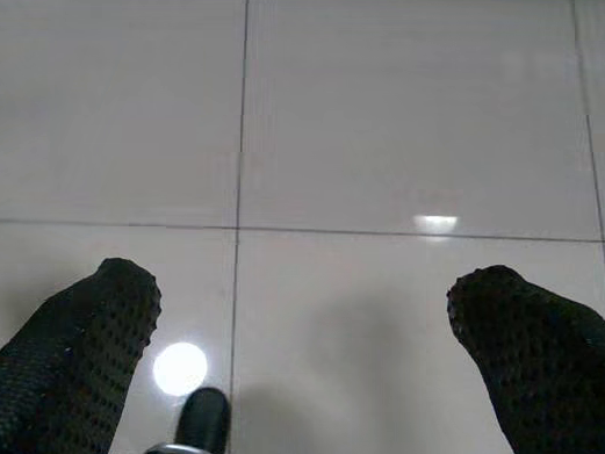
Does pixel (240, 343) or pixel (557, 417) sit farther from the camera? pixel (240, 343)
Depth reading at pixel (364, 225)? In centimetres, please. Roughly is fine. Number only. 68
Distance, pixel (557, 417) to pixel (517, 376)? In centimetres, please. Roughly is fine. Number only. 1
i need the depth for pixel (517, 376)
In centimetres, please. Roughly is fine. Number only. 8
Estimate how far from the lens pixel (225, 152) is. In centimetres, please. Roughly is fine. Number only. 69
